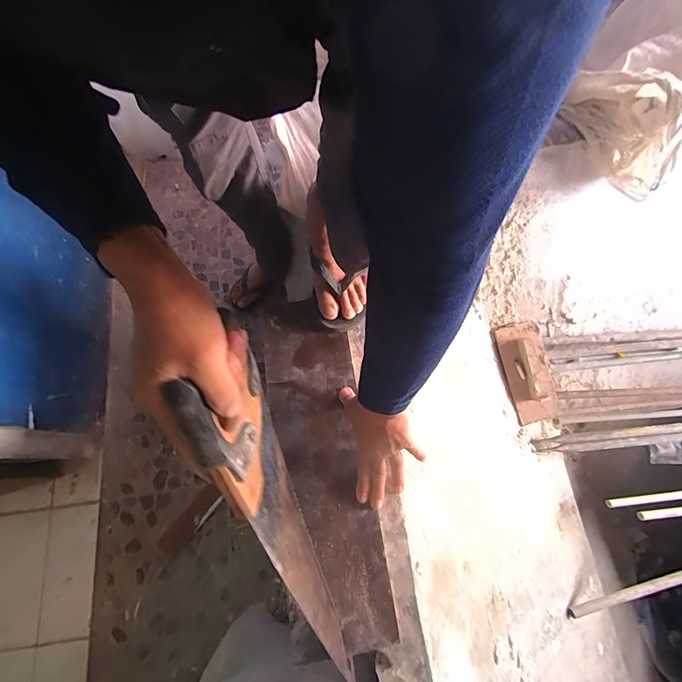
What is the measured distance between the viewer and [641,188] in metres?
0.723

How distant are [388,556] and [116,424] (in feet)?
2.925

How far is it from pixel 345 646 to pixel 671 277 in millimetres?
1108

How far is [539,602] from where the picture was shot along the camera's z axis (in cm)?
70.0

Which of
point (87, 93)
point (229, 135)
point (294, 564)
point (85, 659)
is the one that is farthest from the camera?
point (85, 659)

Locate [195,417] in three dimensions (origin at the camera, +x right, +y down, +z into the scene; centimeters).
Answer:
(-10.2, 5.4, 25.0)

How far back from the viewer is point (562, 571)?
2.683ft

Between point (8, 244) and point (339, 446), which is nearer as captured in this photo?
point (339, 446)

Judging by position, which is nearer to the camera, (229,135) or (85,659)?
(229,135)

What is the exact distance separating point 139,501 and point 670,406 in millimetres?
1491

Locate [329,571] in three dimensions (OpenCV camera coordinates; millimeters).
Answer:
(-16, 324, 499)

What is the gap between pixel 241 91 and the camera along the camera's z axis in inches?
10.99

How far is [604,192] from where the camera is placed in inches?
29.52

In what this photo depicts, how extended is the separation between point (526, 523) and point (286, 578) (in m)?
0.615

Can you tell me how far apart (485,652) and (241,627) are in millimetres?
593

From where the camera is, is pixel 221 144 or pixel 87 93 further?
pixel 221 144

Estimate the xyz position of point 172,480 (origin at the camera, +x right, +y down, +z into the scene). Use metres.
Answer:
(-0.466, 0.386, 0.981)

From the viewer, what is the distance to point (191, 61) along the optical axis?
0.860ft

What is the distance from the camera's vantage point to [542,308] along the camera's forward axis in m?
0.900

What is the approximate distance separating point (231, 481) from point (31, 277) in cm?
86.8

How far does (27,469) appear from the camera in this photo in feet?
2.848

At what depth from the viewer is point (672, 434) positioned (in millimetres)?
918

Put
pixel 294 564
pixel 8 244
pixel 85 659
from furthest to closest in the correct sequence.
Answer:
pixel 85 659
pixel 8 244
pixel 294 564
